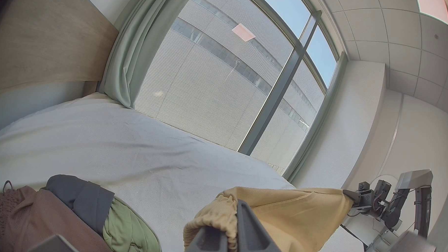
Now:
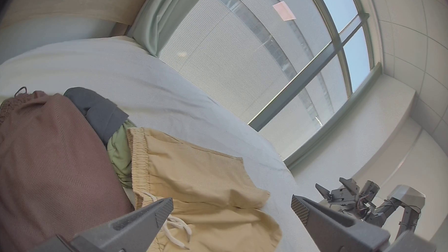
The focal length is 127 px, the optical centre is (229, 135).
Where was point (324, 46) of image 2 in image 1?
[289, 55]
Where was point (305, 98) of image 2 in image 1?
[285, 106]
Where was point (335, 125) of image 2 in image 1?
[321, 123]
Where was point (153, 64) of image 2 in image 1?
[129, 118]
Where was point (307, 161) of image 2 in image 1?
[306, 165]
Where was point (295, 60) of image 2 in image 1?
[265, 73]
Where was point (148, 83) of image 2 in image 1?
[127, 144]
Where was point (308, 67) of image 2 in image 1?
[279, 79]
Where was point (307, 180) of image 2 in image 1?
[311, 185]
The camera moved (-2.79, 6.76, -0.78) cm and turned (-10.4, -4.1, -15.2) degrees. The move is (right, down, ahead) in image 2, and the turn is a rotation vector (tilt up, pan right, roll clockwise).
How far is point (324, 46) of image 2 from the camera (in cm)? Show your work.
In image 1: (289, 55)
Lens distortion: too large to triangulate
Depth by eye ≈ 116.3 cm
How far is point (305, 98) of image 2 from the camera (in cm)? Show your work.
In image 1: (285, 106)
Lens distortion: too large to triangulate
Depth by eye ≈ 148.9 cm
